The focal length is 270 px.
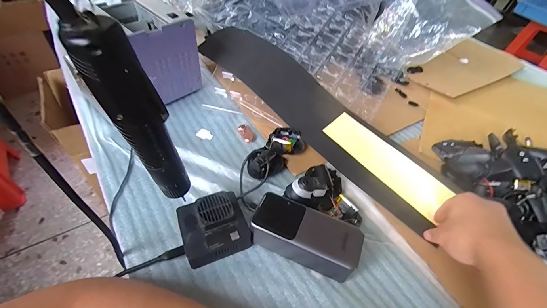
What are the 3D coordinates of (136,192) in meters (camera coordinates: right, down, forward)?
(-0.196, 0.056, 0.392)

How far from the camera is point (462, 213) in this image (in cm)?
29.5

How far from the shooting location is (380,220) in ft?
1.270

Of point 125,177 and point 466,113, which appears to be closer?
point 125,177

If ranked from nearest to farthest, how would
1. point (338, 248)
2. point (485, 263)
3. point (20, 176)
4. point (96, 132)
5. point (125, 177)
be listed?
point (485, 263) < point (338, 248) < point (125, 177) < point (96, 132) < point (20, 176)

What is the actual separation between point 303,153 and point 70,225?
1.280m

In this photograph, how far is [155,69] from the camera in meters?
0.466

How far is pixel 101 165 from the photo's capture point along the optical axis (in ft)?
1.385

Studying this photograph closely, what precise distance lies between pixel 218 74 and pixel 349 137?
0.957 ft

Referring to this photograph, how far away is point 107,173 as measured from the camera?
0.407 meters

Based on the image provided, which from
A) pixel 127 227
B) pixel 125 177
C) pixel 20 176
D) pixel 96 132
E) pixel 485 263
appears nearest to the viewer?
pixel 485 263

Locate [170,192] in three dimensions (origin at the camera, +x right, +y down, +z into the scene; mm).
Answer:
(-115, 44, 305)

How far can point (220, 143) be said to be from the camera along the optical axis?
469mm

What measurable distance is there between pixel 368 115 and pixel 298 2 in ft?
1.142

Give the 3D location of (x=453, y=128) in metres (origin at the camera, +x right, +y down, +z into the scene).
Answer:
(0.368, -0.053, 0.555)

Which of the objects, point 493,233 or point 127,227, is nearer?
point 493,233

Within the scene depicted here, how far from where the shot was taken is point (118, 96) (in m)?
0.200

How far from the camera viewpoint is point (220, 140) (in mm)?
474

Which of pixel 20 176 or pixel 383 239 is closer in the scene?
pixel 383 239

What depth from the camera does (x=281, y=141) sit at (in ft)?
1.447

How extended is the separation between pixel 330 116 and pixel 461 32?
367 mm

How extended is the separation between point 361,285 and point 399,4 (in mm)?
642

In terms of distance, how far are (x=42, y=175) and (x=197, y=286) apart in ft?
5.188
